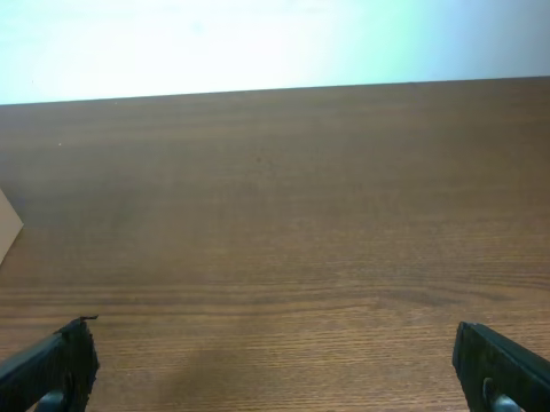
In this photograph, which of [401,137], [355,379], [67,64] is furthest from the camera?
[67,64]

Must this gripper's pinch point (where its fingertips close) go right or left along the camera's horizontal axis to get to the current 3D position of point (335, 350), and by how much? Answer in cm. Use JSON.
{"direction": "right", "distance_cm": 4.0}

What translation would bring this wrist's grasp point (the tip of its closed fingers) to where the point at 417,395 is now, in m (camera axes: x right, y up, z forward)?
(0.088, -0.083, 0.133)

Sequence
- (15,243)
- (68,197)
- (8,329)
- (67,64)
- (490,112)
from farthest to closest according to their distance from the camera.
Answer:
(67,64) > (490,112) > (68,197) > (15,243) > (8,329)

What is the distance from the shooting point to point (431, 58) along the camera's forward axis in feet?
1.909

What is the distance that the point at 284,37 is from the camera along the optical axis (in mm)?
552

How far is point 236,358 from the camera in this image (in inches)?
9.86

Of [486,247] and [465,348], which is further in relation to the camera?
[486,247]

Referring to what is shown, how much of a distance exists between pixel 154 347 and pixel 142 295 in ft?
0.159

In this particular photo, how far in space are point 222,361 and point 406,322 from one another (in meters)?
0.133

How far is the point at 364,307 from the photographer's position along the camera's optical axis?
0.278 metres

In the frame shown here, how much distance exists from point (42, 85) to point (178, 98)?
21.5 centimetres

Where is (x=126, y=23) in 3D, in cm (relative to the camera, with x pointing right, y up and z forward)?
(-21.2, 26.2, 53.0)

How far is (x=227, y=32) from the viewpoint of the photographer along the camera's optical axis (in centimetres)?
54.5

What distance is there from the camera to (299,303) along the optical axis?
28.3 cm

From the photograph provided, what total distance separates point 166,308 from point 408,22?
1.707 feet

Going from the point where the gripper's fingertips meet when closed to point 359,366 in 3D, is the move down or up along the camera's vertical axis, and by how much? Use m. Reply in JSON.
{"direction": "down", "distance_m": 0.071}

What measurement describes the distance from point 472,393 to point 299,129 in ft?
1.415

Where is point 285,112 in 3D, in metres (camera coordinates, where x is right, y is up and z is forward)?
(0.016, 0.134, 0.533)

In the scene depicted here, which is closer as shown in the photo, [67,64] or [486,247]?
[486,247]

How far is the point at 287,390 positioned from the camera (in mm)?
233

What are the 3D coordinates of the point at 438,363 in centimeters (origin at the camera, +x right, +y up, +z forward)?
(10.8, -10.4, 24.3)

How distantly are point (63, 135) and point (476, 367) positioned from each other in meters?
0.553

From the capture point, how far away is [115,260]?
0.324 m

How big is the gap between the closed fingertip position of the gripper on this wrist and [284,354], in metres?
0.171

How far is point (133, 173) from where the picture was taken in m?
0.427

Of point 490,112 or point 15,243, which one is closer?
point 15,243
